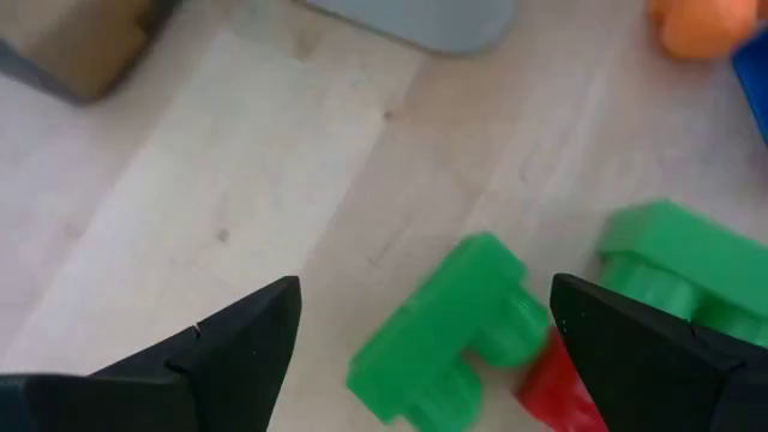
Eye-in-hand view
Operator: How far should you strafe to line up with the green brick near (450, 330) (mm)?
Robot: 10 millimetres right.
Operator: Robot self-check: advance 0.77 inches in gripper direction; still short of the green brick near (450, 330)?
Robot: Nope.
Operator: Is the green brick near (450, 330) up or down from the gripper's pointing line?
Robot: Down.
